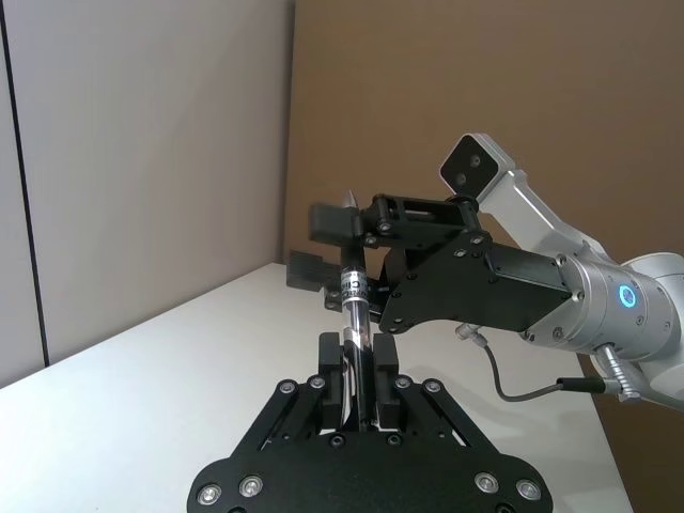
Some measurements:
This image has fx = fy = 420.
Can you tell how much farther the camera is from the surface at (405,160) than from the surface at (635,325)? A rough figure will do.
Answer:
Close to 459 mm.
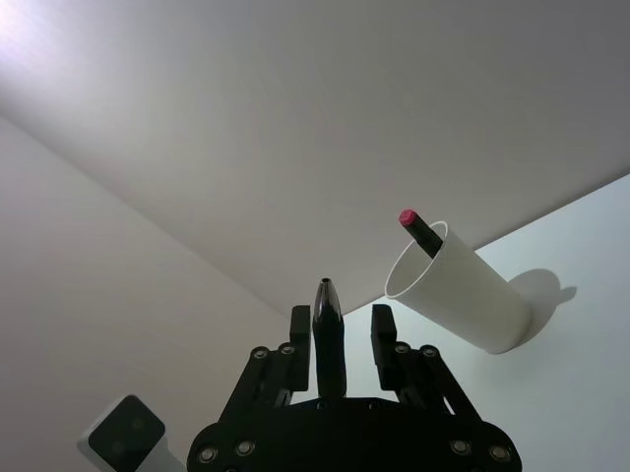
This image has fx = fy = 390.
Can you tell how much farther the camera is from the surface at (134,210) than from the surface at (184,94)? A rough figure will do.
Answer:
Close to 461 mm.
